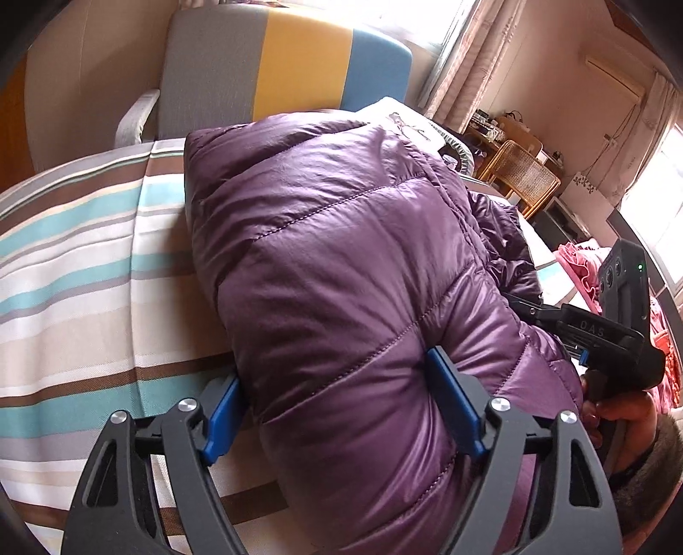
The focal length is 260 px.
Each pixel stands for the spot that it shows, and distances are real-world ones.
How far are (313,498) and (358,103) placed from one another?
128.6 centimetres

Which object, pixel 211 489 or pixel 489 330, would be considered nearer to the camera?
pixel 211 489

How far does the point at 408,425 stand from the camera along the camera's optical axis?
0.086 meters

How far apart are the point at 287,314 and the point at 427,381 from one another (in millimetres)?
64

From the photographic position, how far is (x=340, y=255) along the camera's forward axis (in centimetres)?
10.1

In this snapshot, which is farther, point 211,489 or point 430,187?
point 430,187

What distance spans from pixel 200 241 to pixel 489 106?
7.795 ft

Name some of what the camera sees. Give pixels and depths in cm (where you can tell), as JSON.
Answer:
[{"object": "striped bed cover", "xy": [77, 281]}, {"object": "purple quilted puffer jacket", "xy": [341, 265], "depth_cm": 10.0}, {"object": "wicker chair", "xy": [520, 175], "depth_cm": 121.6}]

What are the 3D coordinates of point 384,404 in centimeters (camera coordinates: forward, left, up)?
(8.6, -1.5, -4.3)

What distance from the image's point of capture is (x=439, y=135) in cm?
89.1

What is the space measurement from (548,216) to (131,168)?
274.1 centimetres

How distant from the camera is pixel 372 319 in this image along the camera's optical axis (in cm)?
9.8

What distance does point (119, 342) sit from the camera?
0.378ft

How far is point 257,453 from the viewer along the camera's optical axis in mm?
110

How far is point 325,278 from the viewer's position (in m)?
0.097

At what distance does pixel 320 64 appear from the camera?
0.777 meters

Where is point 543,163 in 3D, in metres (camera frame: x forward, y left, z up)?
(1.496, -1.657, 1.008)

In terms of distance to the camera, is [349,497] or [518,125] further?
[518,125]
